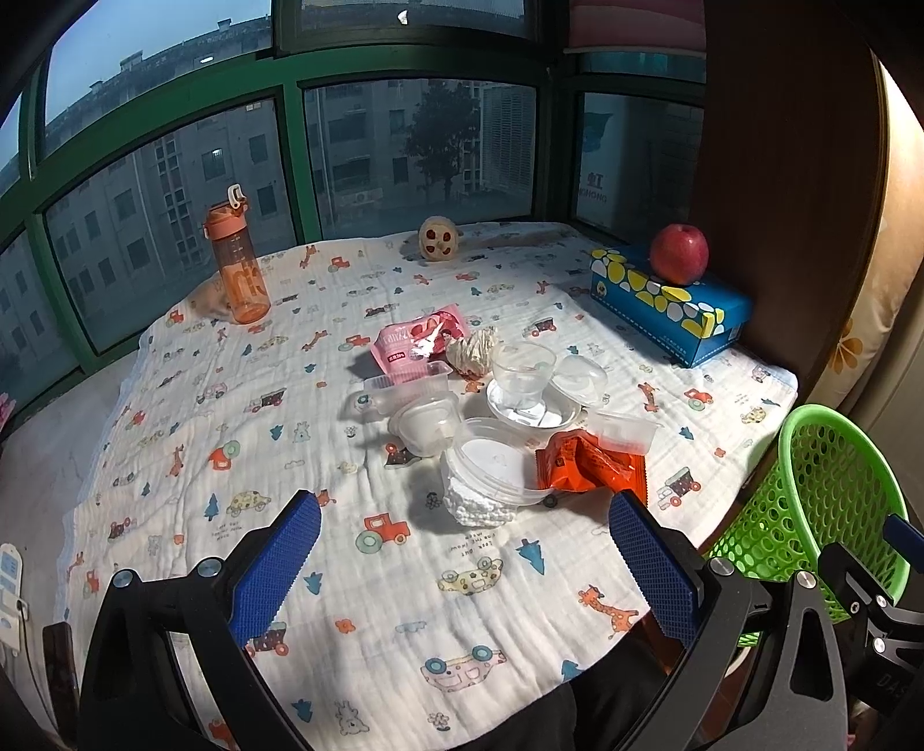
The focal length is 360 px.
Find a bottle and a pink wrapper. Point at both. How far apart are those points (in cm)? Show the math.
Bottle: pixel (226, 225), depth ≈ 41.3 cm
Pink wrapper: pixel (415, 340), depth ≈ 41.5 cm
Gap across the image ≈ 36.3 cm
Depth gap = 41.5 − 41.3 = 0.2 cm
Straight-line distance = √(gap across the image² + depth gap²) = √(36.3² + 0.2²) = 36.3 cm
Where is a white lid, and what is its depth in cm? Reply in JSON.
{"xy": [578, 376], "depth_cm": 37.0}
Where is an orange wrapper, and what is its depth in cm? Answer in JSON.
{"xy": [572, 463], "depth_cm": 26.6}
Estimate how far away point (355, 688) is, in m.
0.167
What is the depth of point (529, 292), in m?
0.559
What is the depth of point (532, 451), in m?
0.316
